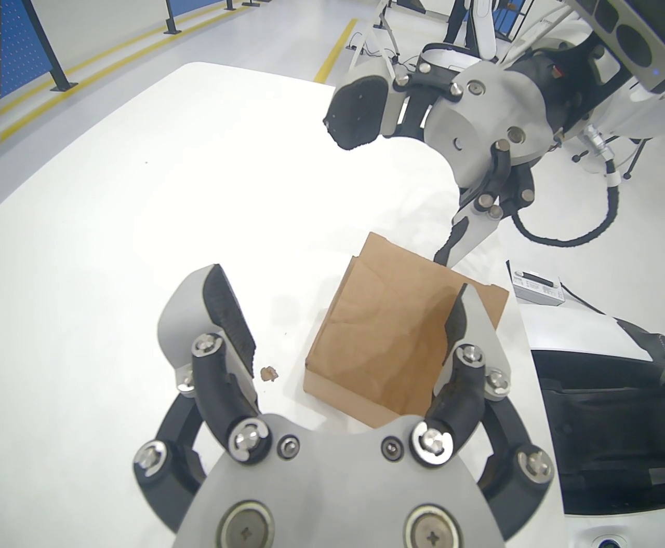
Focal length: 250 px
Report the point-to-point distance between the surface at (522, 383) and the surface at (414, 278). (Unit: cm)
About 18.2cm

Which one is less deep in the scene, the surface at (215, 396) or the surface at (522, 383)?
The surface at (215, 396)

Guess how far the surface at (414, 278) is from the lens. (Unit: cm)
About 13.1cm

Estimate the camera's range to the surface at (320, 80). (Unit: cm)
About 211.6cm

I need the actual distance from the surface at (109, 132) to the surface at (418, 44), not the on-screen one. (Unit: cm)
About 420.0cm

Give me the depth of the surface at (418, 44). (Unit: cm)
About 310.8cm

Figure out whether the surface at (230, 39) or the surface at (109, 132) is nearer the camera.
The surface at (109, 132)

If you stretched a string from the surface at (320, 80) straight to the surface at (230, 39), how long would it be? (Unit: cm)
About 126.1cm

